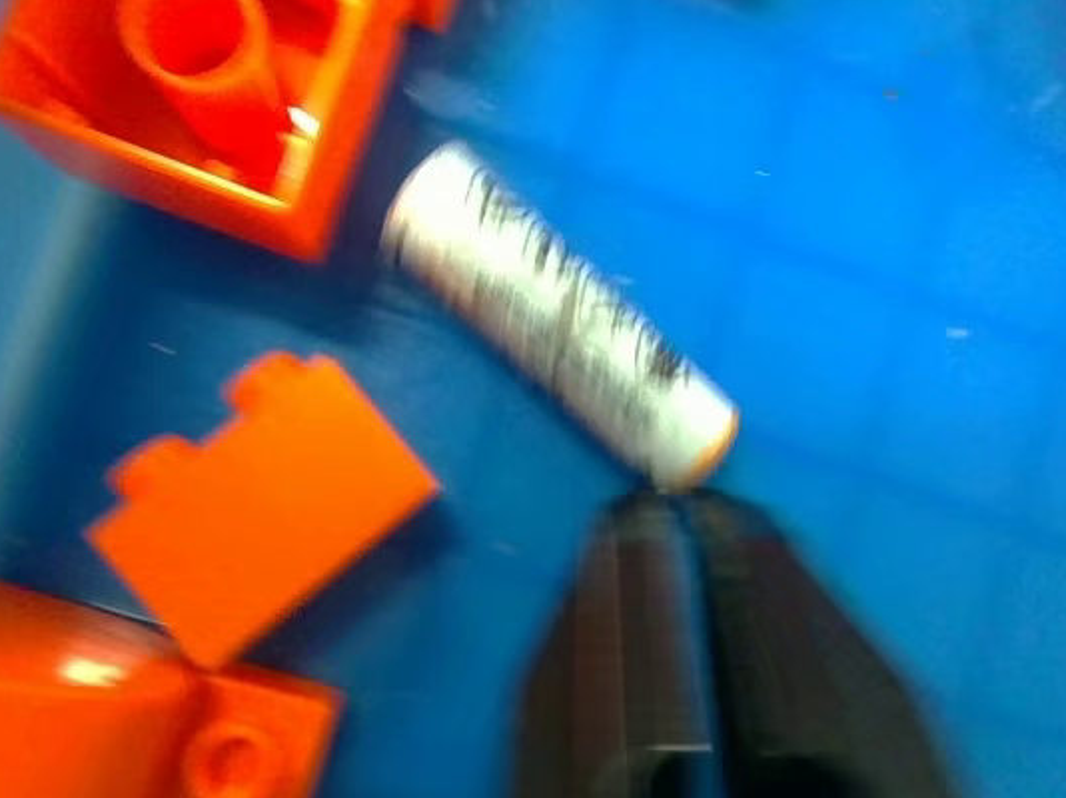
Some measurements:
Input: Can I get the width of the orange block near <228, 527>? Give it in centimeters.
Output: 2.0 centimeters
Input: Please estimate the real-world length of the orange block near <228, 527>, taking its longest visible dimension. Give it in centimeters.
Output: 3.1 centimeters
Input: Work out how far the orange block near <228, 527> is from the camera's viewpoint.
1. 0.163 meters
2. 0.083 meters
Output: 2
